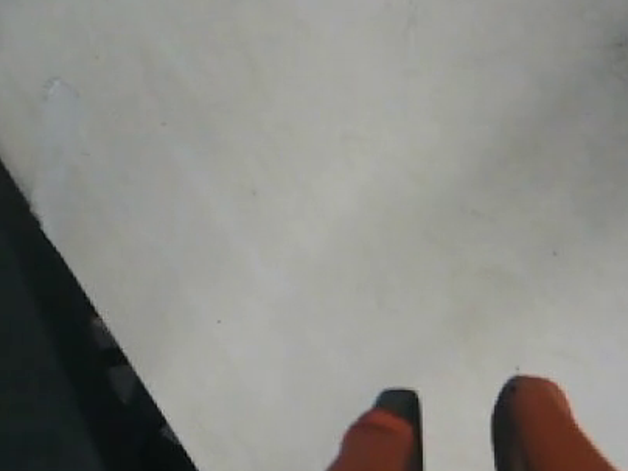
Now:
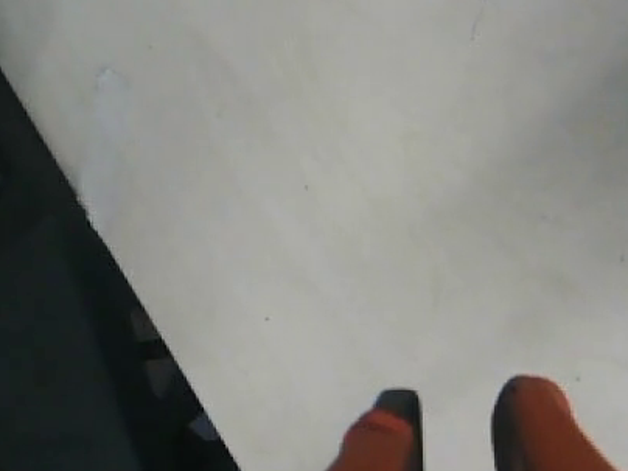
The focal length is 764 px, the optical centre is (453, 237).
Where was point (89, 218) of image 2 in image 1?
[42, 228]
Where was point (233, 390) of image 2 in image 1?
[189, 394]
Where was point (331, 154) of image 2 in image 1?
[276, 159]
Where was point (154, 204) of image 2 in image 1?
[106, 213]
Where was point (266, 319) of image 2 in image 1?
[219, 323]
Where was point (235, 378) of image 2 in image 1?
[190, 382]
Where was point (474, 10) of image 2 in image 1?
[408, 15]
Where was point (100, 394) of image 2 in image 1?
[62, 402]
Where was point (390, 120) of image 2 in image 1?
[332, 124]
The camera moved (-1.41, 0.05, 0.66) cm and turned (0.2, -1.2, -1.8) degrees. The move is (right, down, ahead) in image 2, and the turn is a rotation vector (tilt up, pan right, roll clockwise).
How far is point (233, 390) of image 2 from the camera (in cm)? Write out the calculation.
Same point in image 1: (189, 394)
Lens distortion: small
Corrected for the turn = (189, 394) rotated by (-0.2, 1.2, 1.8) degrees = (202, 388)
Parallax in x = 202 − 233 = -31 px
Pixels from centre = 202 − 453 = -251 px
Depth = (focal length × move right − pixels from centre × move ahead) / parallax = (764 × (-1.41) − (-251) × 0.66) / (-31) = (-1077.24 − (-165.66)) / (-31) = -911.58 / (-31) = 29.4 cm
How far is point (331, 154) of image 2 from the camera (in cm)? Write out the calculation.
Same point in image 1: (276, 159)
Lens distortion: small
Corrected for the turn = (276, 159) rotated by (-0.2, 1.2, 1.8) degrees = (295, 157)
Parallax in x = 295 − 331 = -36 px
Pixels from centre = 295 − 453 = -158 px
Depth = (focal length × move right − pixels from centre × move ahead) / parallax = (764 × (-1.41) − (-158) × 0.66) / (-36) = (-1077.24 − (-104.28)) / (-36) = -972.96 / (-36) = 27.0 cm
